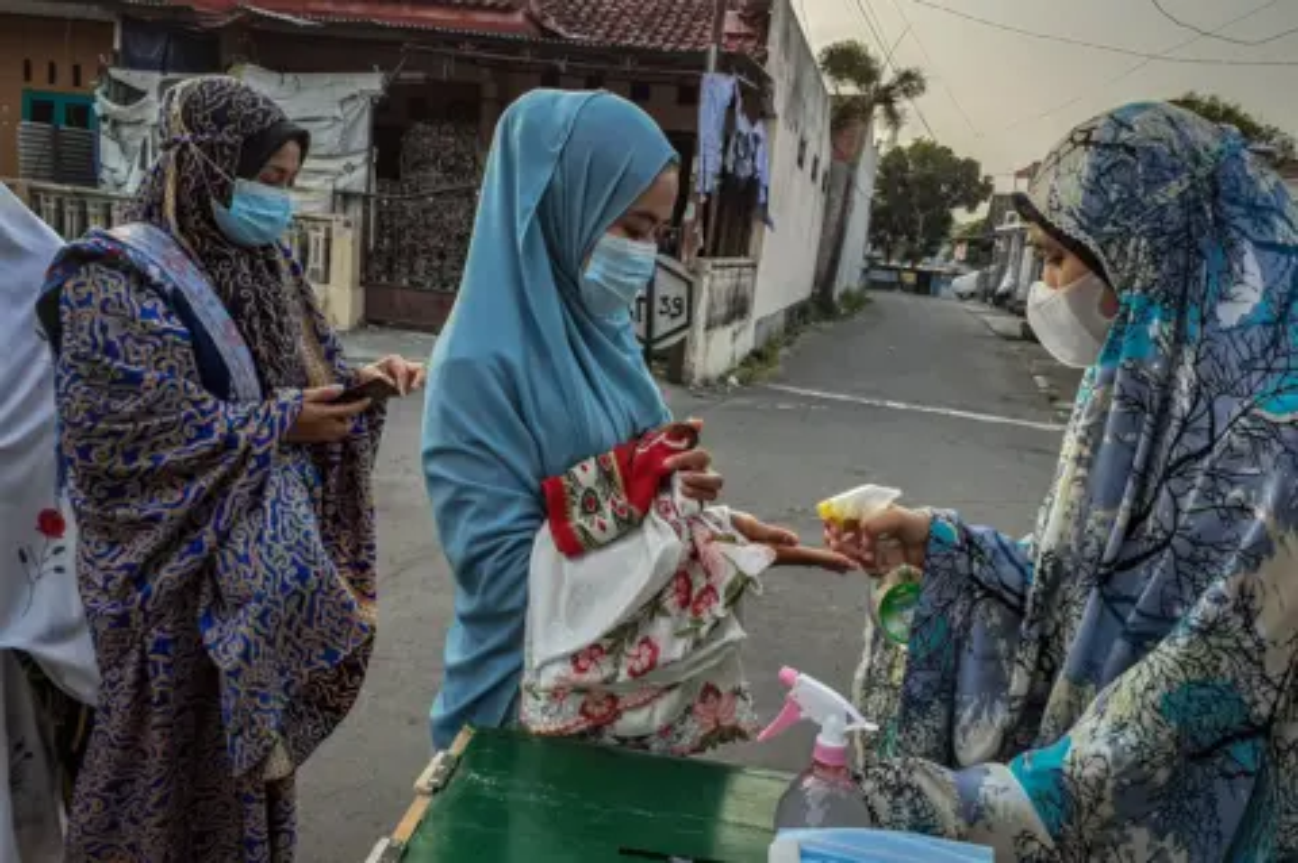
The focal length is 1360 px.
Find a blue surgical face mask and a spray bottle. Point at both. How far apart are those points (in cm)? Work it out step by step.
Blue surgical face mask: pixel (617, 274), depth ≈ 202.7 cm
Spray bottle: pixel (828, 758), depth ≈ 154.7 cm
Difference in the image plane ≈ 65.6 cm
Depth difference = 202.7 - 154.7 = 48.0 cm
Straight-line distance = √(difference in the image plane² + depth difference²) = √(65.6² + 48.0²) = 81.3 cm
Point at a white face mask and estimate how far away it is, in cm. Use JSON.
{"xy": [1069, 320], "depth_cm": 172.0}
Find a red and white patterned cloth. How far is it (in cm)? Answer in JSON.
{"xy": [639, 607], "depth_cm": 181.9}
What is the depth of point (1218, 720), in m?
1.45
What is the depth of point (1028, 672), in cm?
168.3
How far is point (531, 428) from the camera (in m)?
1.95
